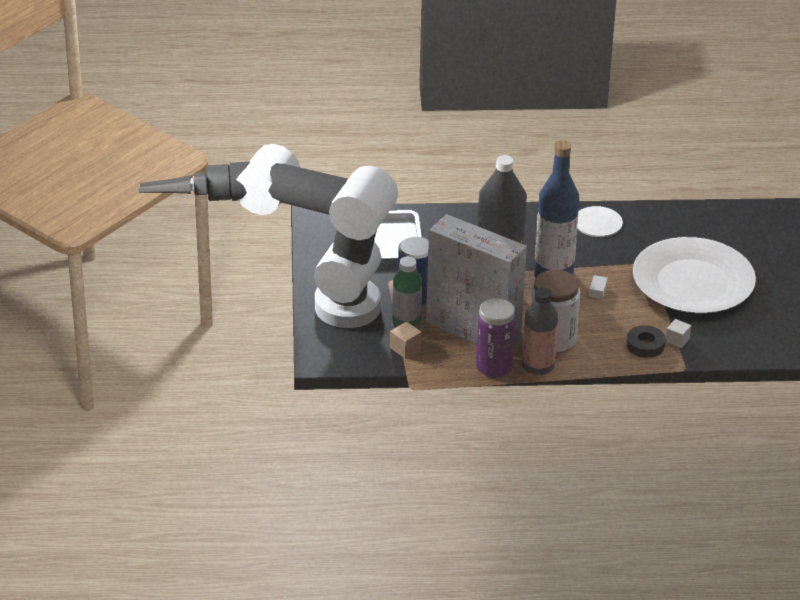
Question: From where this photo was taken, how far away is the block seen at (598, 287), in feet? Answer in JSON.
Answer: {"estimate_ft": 14.8}

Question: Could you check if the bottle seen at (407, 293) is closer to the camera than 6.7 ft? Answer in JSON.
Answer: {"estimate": false}

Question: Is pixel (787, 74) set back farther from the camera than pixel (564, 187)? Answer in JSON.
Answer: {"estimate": true}

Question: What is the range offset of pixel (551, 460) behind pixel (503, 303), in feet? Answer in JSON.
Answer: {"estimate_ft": 2.8}

